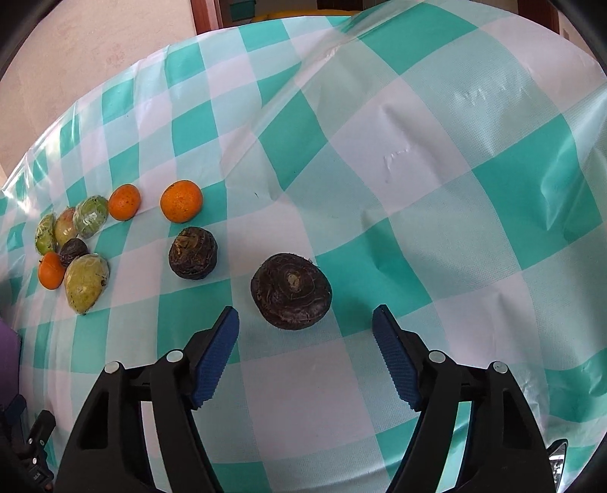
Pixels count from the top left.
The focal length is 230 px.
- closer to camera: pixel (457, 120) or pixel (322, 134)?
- Comparing pixel (457, 120) and pixel (322, 134), the smaller distance from the camera belongs to pixel (457, 120).
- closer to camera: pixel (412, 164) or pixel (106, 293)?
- Comparing pixel (412, 164) and pixel (106, 293), the smaller distance from the camera belongs to pixel (412, 164).
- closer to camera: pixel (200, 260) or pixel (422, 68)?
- Comparing pixel (200, 260) and pixel (422, 68), the smaller distance from the camera belongs to pixel (422, 68).
